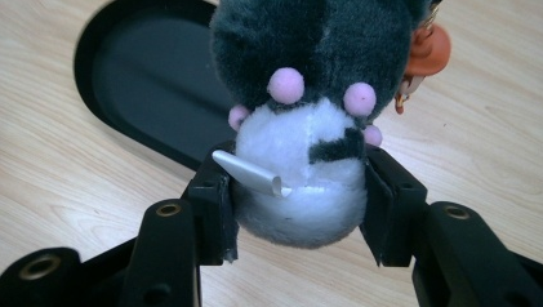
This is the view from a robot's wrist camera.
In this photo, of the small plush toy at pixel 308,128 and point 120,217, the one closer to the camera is the small plush toy at pixel 308,128.
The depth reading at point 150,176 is 277 mm.
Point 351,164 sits 84 mm from the camera.
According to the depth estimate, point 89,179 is 274 mm from the camera.
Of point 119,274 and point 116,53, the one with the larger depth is point 116,53.
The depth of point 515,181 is 286 mm.
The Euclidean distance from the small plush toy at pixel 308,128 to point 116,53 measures 292 mm.
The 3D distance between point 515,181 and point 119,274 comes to 362 mm.
